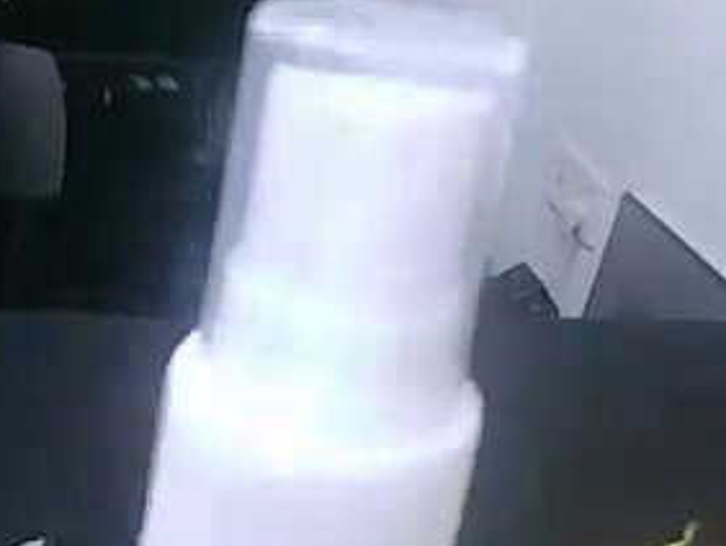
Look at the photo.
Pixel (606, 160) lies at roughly 145.5 cm from the camera.
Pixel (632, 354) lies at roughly 36.7 cm from the camera.
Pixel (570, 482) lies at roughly 30.7 cm from the camera.
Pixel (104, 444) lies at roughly 28.8 cm from the camera.
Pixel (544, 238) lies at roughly 161.1 cm from the camera.
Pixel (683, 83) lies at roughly 130.8 cm from the camera.
